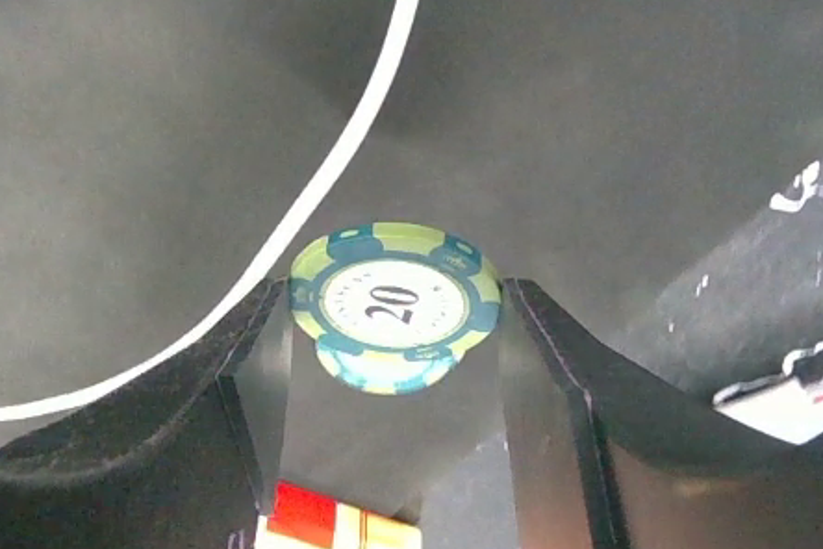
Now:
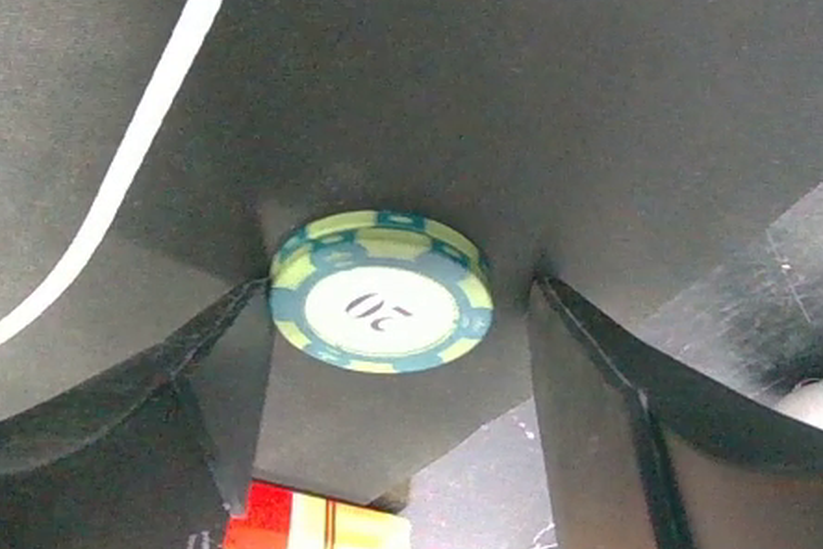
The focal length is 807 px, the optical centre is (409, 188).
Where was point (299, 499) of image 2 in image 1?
[341, 509]
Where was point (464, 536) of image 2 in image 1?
out of view
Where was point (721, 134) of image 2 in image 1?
[622, 241]
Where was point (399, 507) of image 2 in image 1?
[415, 519]
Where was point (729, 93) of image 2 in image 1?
[623, 218]
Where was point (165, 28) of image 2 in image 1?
[314, 173]
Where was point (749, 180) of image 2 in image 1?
[641, 269]
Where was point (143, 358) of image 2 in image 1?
on the gripper
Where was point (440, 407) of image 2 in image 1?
[449, 429]
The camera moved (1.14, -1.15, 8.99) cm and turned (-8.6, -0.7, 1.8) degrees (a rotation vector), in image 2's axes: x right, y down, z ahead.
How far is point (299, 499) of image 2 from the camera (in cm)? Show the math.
Same point in image 1: (341, 509)
Lens distortion: small
Without the rotation = (341, 509) rotated by (8.6, 0.7, -1.8) degrees = (362, 377)
Shift in y = 377 − 499 = -122 px
Pixels from centre = 377 − 188 = 189 px
Depth = (focal length × move down − pixels from centre × move ahead) / shift = (807 × (-1.15) − 189 × 8.99) / (-122) = (-928.05 − 1699.11) / (-122) = -2627.16 / (-122) = 21.5 cm
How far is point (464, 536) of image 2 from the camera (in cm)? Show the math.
Same point in image 1: out of view, so can't triangulate
Depth ≈ 23.9 cm
